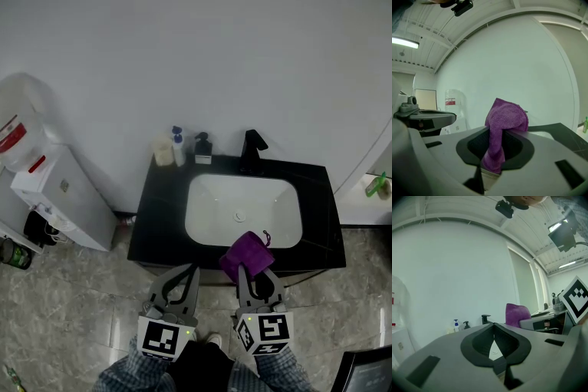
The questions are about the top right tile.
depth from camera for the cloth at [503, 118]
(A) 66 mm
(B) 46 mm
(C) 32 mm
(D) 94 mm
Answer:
D
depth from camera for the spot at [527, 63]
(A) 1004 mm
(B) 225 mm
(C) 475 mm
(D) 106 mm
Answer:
C
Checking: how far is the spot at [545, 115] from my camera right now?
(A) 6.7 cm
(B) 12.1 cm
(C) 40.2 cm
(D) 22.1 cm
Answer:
C
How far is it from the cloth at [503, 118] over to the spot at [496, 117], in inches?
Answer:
0.6 in
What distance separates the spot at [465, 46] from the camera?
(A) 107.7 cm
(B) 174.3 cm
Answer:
A
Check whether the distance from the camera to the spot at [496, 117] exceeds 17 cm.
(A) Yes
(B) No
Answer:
B
